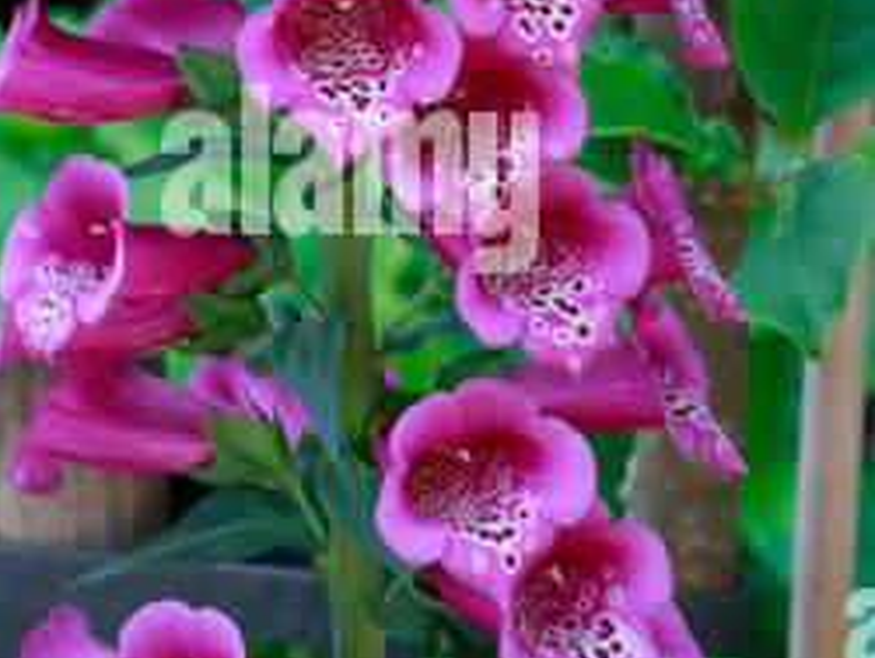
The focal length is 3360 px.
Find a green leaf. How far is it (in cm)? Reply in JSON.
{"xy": [222, 533], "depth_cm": 74.9}
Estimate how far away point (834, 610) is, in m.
0.909
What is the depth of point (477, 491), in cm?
70.8
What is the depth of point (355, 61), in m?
0.679
